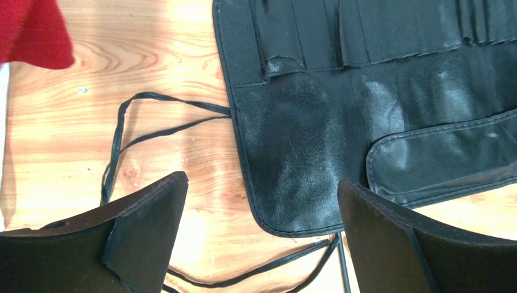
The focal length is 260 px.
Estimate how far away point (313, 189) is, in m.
0.226
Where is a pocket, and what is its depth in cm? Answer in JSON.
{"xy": [433, 164], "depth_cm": 23.4}
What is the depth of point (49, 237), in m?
0.055
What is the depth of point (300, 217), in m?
0.226
